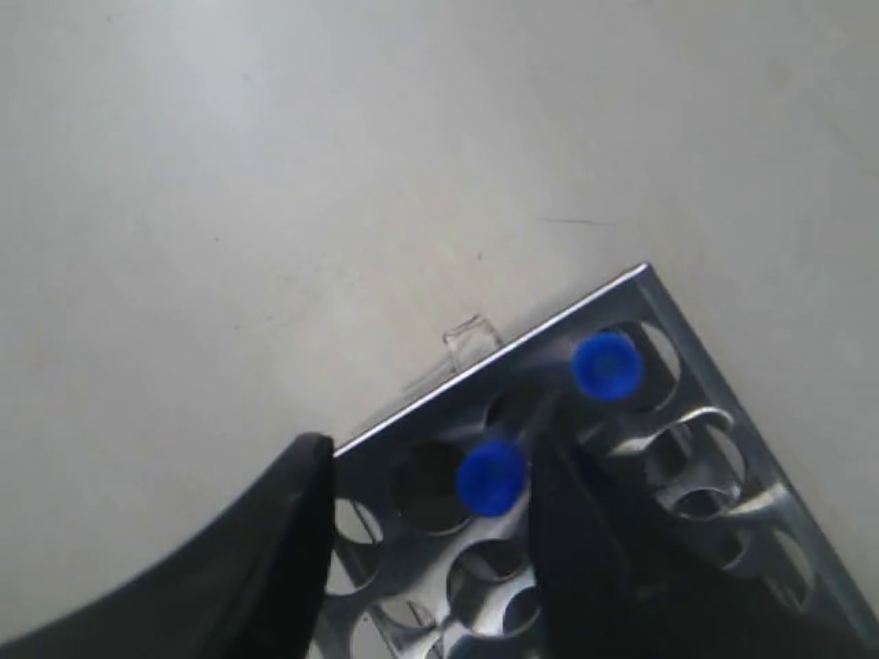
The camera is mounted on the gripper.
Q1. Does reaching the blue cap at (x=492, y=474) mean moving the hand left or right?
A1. Right

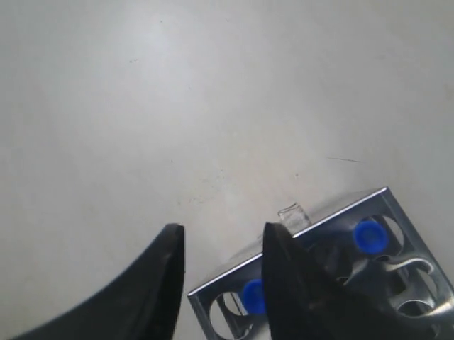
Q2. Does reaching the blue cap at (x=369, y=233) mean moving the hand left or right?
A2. Right

